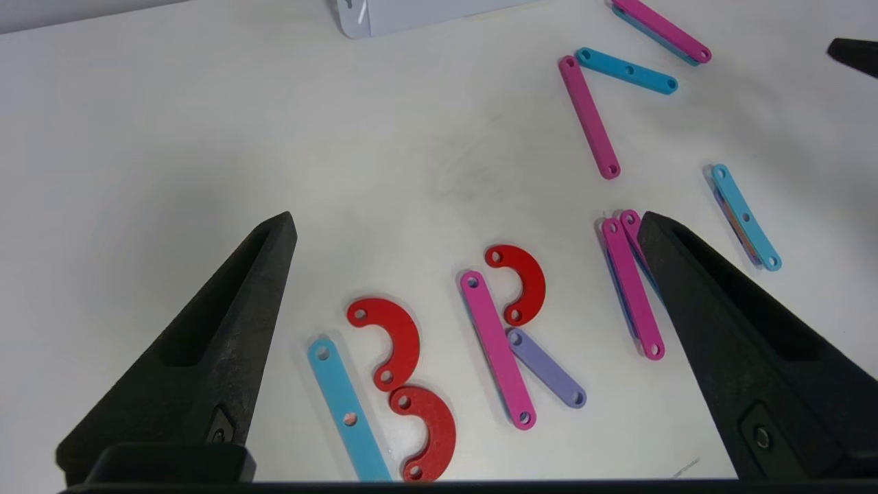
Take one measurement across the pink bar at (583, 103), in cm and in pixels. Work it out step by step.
Actual size ≈ 13.0 cm
Edge pixels: (565, 57), (613, 177)
Size in the image = √((613 − 565)² + (177 − 57)²) = 129 px
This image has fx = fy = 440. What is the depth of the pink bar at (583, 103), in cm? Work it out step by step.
Distance from the camera = focal length × actual size ÷ size in the image = 440 × 13.0 ÷ 129 = 44.3 cm
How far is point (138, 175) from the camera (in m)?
0.32
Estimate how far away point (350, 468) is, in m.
0.32
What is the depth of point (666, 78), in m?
0.46
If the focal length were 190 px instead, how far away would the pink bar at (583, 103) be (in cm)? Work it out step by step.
Distance from the camera = focal length × actual size ÷ size in the image = 190 × 13.0 ÷ 129 = 19.1 cm
